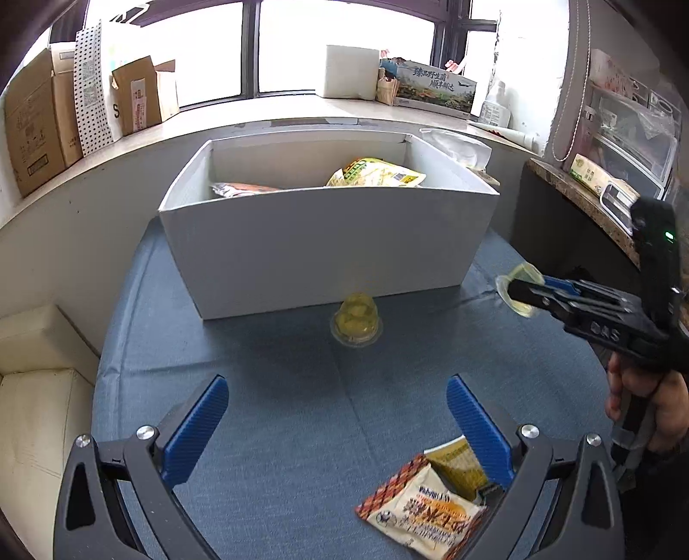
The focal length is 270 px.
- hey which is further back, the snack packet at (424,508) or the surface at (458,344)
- the surface at (458,344)
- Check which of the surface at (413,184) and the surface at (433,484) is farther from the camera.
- the surface at (413,184)
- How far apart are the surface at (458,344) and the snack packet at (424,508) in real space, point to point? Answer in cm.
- 15.5cm
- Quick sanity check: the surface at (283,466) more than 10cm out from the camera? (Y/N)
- Y
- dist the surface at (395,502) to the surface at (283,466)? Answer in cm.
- 8.0cm
